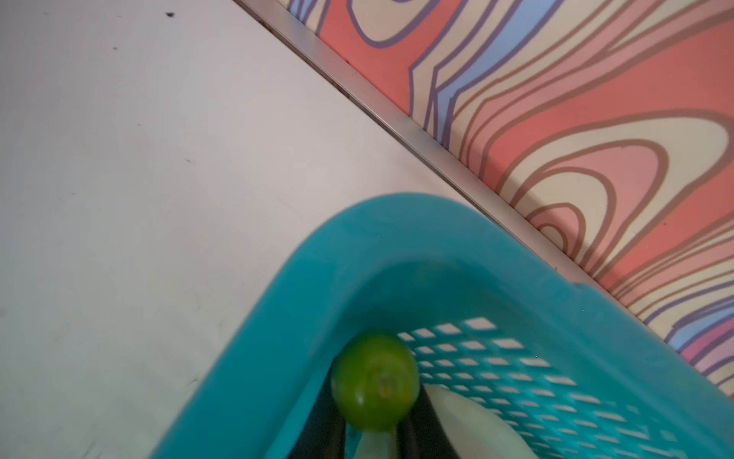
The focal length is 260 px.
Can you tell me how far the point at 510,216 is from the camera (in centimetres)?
22.3

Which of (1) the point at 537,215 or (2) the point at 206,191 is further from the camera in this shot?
(1) the point at 537,215

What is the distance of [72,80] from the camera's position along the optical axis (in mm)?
135

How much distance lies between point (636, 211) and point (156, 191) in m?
0.299

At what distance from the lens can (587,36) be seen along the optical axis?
12.7 cm

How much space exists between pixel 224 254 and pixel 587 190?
241 mm

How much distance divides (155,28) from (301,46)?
0.090 m

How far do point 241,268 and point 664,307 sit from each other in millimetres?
338

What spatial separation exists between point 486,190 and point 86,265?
0.850 ft

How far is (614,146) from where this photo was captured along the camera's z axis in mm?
155

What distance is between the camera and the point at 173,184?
13.8cm

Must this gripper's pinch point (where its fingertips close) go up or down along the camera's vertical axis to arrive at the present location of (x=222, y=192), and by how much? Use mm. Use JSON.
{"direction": "up", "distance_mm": 68}

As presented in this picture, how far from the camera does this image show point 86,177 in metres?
0.127

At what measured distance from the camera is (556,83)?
14.7cm

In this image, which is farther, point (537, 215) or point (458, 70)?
point (537, 215)

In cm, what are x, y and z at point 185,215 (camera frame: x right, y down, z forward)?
(-9.8, -0.5, 13.6)

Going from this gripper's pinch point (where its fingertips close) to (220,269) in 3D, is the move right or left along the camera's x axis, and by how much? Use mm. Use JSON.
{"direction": "left", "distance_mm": 78}

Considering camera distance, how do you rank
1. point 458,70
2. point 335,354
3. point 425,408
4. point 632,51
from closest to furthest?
1. point 425,408
2. point 335,354
3. point 632,51
4. point 458,70

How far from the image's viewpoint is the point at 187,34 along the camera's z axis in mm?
159

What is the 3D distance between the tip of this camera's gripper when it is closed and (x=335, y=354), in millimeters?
13

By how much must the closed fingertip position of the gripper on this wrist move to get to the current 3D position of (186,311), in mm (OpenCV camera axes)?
(-90, -11, 33)

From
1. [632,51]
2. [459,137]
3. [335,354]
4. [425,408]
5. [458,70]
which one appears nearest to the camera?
[425,408]

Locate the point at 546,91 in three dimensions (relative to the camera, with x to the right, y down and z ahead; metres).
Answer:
(0.105, -0.075, 0.153)

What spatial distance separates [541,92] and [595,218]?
10.7cm

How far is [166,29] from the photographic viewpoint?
6.14 inches

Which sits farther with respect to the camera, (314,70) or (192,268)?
(314,70)

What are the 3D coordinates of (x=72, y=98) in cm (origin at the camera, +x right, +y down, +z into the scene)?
(-15.5, -6.1, 13.3)
